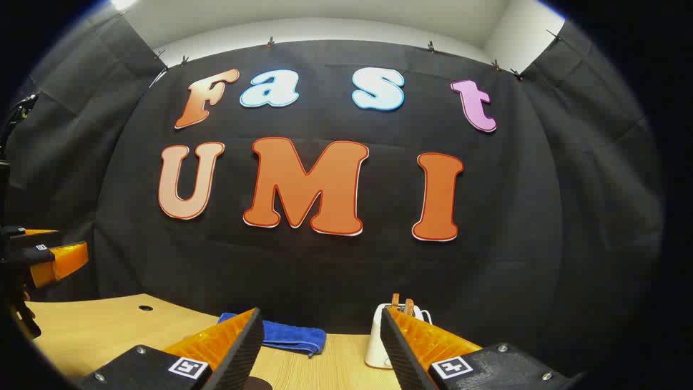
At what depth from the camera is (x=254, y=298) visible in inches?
24.08

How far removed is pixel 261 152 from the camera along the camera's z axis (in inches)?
27.16

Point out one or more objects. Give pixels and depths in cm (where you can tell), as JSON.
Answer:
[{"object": "white toaster", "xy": [376, 349]}, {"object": "dark round coaster", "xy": [257, 387]}, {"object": "blue cloth", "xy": [284, 335], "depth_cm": 53.1}]

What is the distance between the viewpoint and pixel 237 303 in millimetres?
602

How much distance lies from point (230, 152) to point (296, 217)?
341mm

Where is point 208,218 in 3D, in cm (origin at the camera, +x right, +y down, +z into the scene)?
(-44.8, 8.1, 64.4)

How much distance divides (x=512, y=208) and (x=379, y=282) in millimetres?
594

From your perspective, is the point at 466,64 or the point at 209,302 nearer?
the point at 209,302

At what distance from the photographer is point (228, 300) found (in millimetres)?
600

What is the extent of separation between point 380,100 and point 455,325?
94.2 centimetres

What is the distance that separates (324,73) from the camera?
0.78 metres

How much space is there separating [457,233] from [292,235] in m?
0.52

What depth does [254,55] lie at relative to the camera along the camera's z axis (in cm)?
80.8

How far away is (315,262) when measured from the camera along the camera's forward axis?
641 millimetres

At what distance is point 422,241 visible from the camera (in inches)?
26.23

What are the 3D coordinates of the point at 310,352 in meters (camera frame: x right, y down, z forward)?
(-0.086, 0.487, 0.482)
